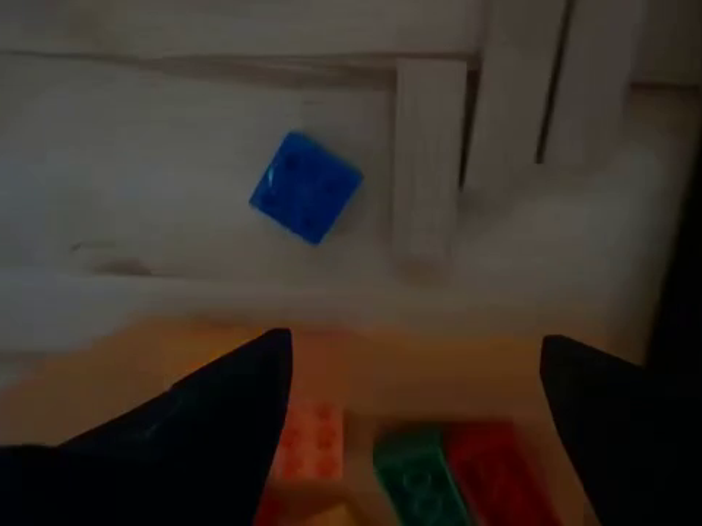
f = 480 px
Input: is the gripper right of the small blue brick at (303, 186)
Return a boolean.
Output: True
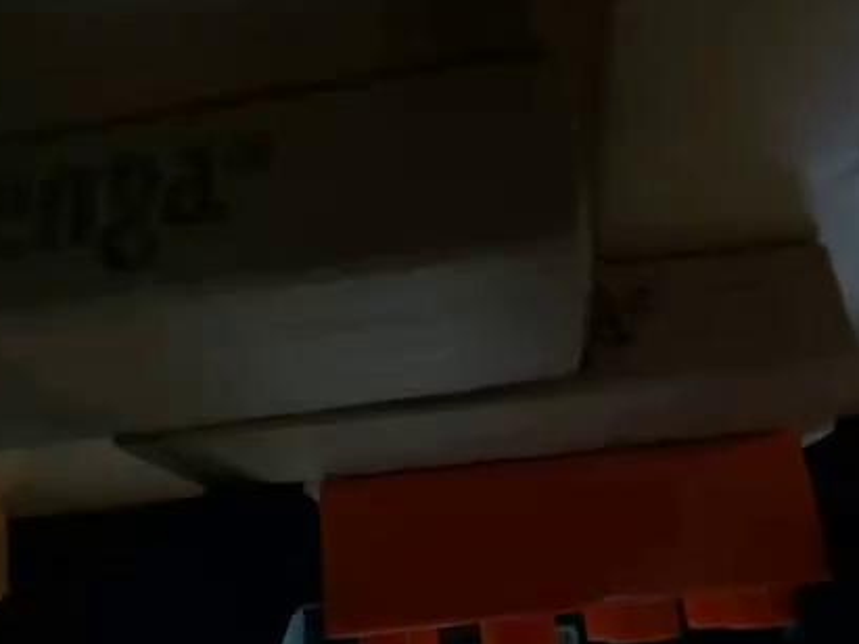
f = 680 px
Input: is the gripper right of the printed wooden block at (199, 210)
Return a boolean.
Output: True
